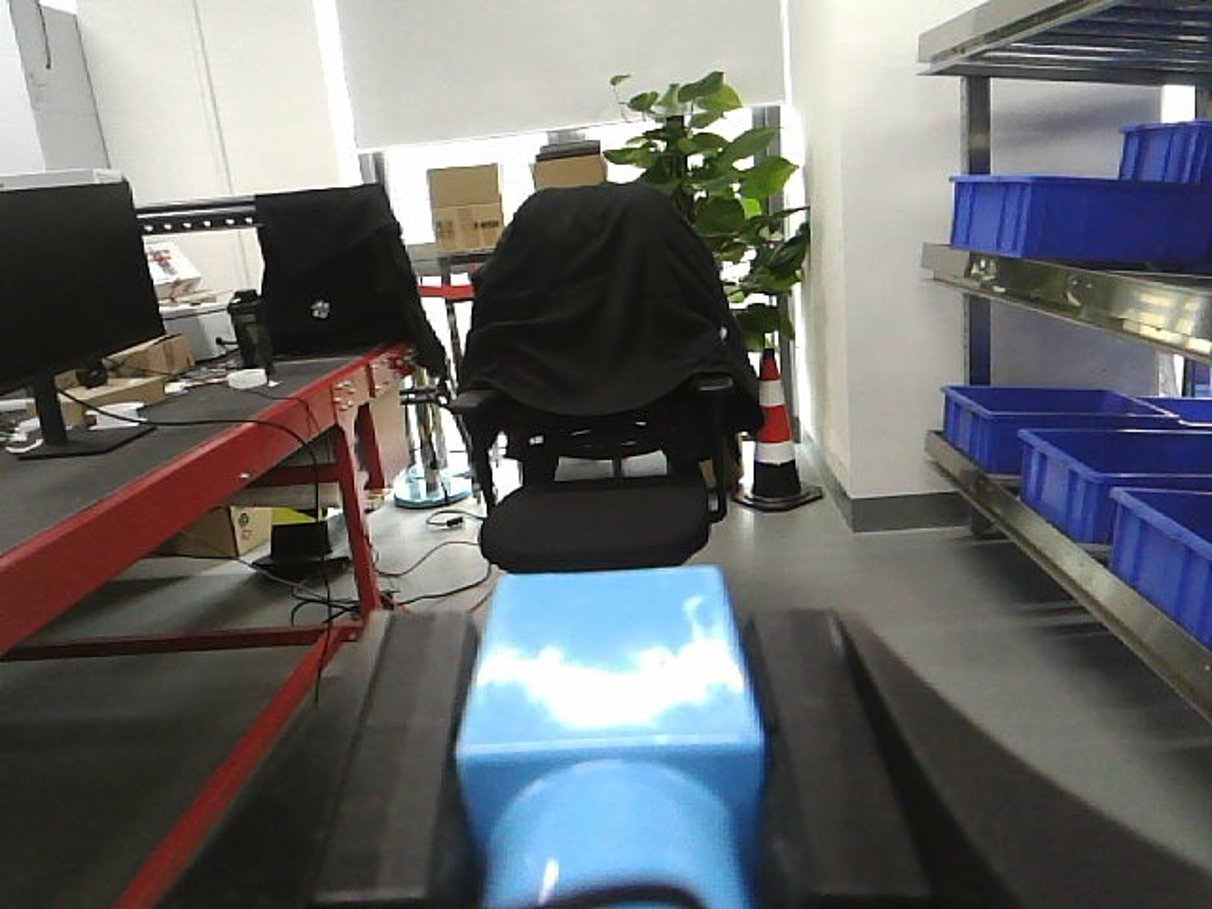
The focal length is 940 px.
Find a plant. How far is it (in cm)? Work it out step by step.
Position in the image: (711, 160)
Endpoints: (650, 91), (798, 281)
Span in pixels = √((798 − 650)² + (281 − 91)²) = 241 px
Actual span ≈ 78.4 cm
Depth = focal length × actual span / span in pixels = 940 × 78.4 / 241 = 305.8 cm
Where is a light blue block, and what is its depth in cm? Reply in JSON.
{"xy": [610, 720], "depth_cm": 8.4}
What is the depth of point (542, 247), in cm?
217.9
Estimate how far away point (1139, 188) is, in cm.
184.3
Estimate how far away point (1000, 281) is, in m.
2.017
